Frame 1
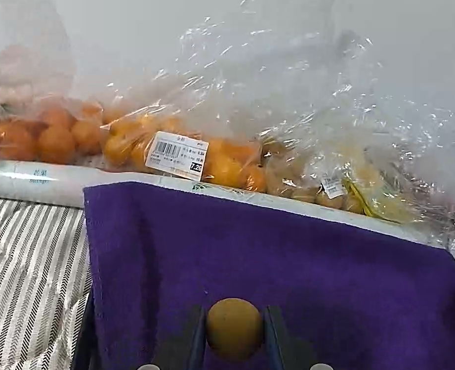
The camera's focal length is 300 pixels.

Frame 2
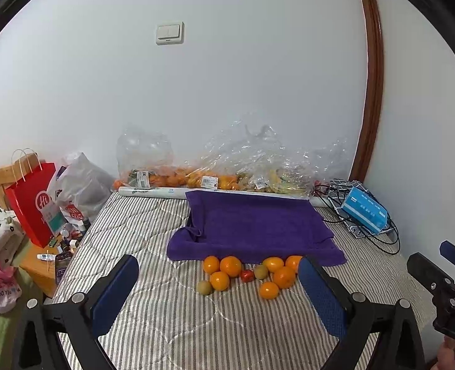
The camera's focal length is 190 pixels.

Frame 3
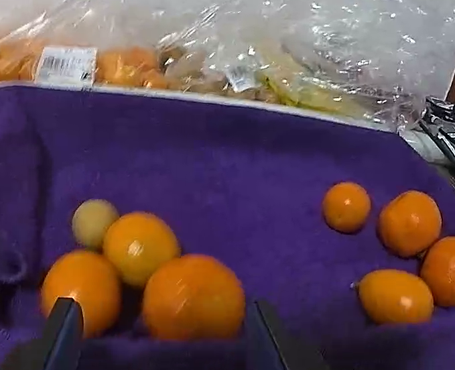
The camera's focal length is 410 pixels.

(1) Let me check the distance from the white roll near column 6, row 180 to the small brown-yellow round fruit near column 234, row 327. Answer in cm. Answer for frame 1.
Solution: 21.6 centimeters
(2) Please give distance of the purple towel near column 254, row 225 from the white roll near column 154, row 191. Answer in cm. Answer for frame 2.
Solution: 30.1 centimeters
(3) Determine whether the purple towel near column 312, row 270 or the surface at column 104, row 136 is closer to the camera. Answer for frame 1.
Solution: The purple towel near column 312, row 270
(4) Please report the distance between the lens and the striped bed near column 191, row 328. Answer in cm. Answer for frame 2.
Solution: 22.8 centimeters
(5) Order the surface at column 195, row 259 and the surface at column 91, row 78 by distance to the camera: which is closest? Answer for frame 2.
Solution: The surface at column 195, row 259
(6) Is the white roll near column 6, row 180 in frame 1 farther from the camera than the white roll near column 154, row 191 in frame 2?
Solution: Nope
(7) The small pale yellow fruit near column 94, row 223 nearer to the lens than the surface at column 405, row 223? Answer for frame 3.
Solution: Yep
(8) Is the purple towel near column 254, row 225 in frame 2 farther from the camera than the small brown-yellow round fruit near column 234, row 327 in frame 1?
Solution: Yep
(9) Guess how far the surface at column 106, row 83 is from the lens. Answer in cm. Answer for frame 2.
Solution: 49.6 centimeters
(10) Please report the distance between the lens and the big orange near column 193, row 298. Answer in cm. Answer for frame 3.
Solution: 14.9 centimeters
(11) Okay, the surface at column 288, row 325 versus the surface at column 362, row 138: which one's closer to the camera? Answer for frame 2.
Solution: The surface at column 288, row 325
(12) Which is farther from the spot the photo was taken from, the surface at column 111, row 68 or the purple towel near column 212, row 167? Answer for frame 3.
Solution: The surface at column 111, row 68
